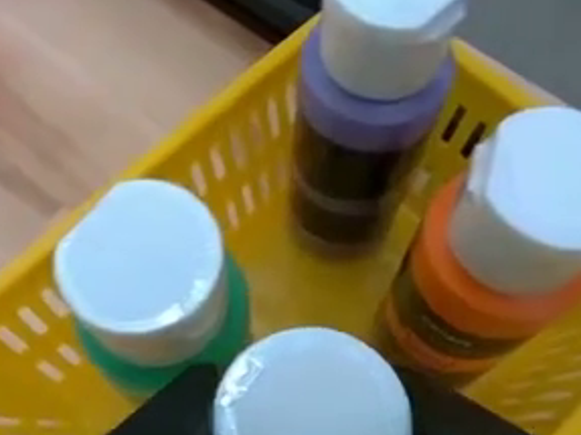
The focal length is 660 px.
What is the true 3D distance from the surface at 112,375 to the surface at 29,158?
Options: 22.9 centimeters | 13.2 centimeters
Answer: 13.2 centimeters
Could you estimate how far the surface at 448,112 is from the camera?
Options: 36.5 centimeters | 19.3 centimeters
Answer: 19.3 centimeters
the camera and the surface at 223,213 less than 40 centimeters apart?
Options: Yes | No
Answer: Yes
